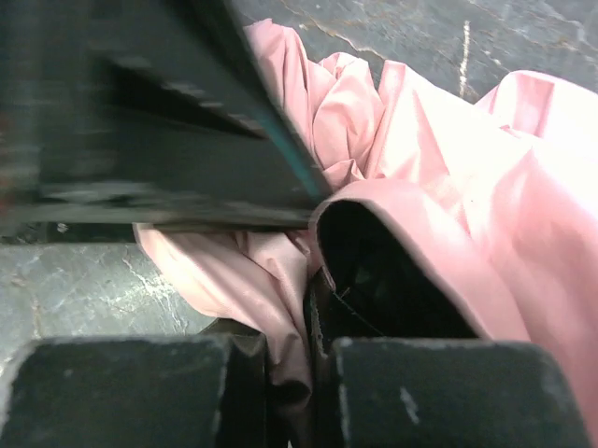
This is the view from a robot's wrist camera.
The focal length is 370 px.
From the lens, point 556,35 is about 187mm away.
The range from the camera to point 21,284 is 182mm.
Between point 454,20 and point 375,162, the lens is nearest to point 375,162.
